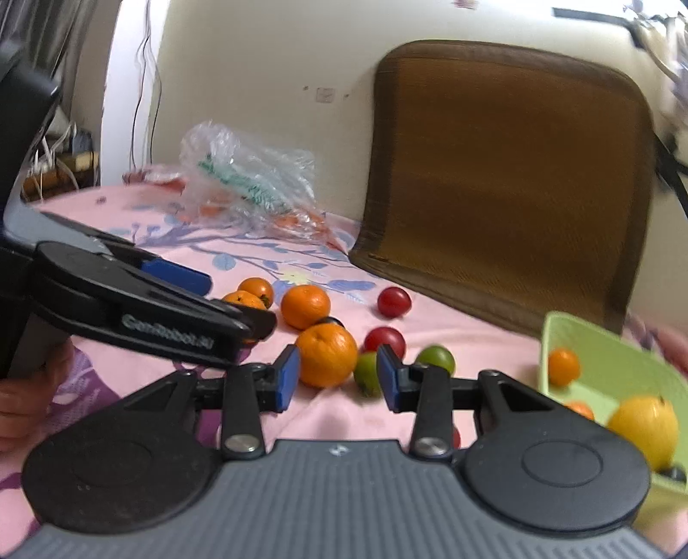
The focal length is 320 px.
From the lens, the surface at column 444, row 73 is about 332 millimetres away.
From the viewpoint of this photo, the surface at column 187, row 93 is 599 millimetres away.
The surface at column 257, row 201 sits 422 millimetres from the camera.
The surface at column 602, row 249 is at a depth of 285 millimetres.
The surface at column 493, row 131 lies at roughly 326 millimetres from the camera.
